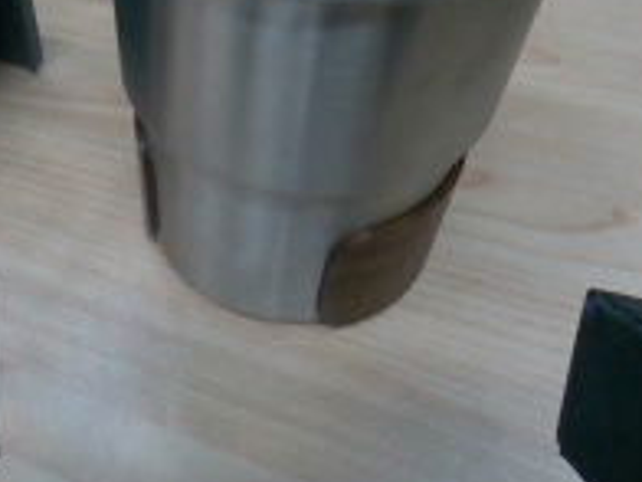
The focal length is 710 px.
Point to the steel cup, then give the depth in cm.
x=322, y=83, 10 cm
What's the distance from my viewpoint to point x=31, y=40? Use cm.
19
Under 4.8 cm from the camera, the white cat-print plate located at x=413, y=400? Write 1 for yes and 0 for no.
no white cat-print plate in view
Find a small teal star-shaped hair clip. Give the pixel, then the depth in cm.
can't see any small teal star-shaped hair clip
